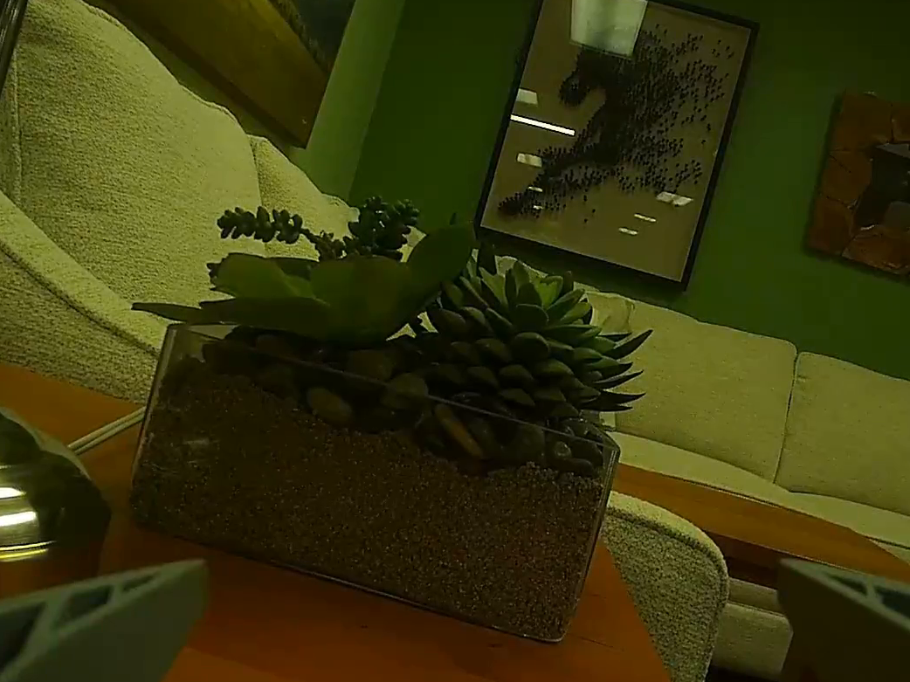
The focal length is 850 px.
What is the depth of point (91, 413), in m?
0.529
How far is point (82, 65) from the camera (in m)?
0.781
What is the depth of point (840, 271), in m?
2.879
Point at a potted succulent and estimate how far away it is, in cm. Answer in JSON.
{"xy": [380, 409], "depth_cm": 35.5}
